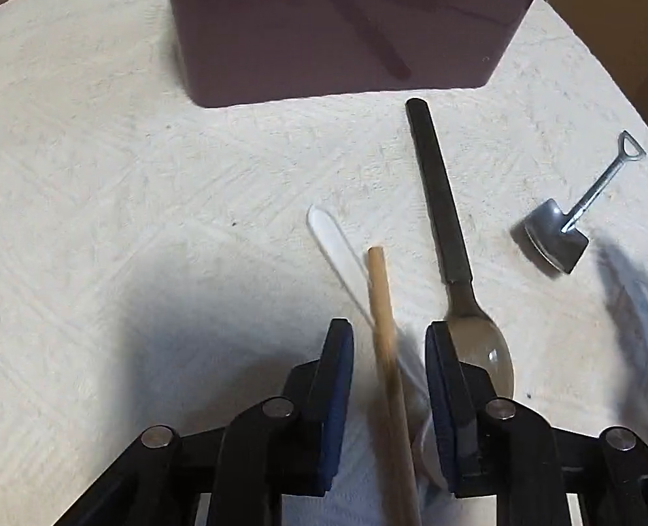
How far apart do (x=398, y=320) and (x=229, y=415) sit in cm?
7.2

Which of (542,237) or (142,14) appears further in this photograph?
(142,14)

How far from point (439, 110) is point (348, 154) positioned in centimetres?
6.3

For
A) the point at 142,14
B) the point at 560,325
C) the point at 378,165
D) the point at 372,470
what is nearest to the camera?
the point at 372,470

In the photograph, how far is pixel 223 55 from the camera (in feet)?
0.519

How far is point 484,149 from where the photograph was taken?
0.190 meters

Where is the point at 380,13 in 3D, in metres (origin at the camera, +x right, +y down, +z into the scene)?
(0.022, -0.110, 0.152)

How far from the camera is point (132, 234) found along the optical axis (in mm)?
155

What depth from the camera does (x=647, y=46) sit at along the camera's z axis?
45.6 centimetres

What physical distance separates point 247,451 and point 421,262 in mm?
112

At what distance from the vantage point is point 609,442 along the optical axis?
0.057 meters

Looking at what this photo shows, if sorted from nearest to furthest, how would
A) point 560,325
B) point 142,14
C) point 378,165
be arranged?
1. point 560,325
2. point 378,165
3. point 142,14

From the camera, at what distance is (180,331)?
0.465ft

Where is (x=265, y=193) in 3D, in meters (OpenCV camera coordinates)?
(-0.025, -0.029, 0.169)

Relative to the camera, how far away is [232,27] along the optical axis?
0.145 meters

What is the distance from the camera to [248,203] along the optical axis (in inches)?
6.53

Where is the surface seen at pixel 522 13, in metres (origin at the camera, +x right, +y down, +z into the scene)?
(0.100, -0.130, 0.161)

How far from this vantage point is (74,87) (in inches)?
7.37

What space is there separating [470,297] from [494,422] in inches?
3.47

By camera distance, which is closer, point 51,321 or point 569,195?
point 51,321

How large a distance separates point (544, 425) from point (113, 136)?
0.207 meters

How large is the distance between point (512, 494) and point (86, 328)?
0.150 m

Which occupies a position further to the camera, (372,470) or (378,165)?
(378,165)
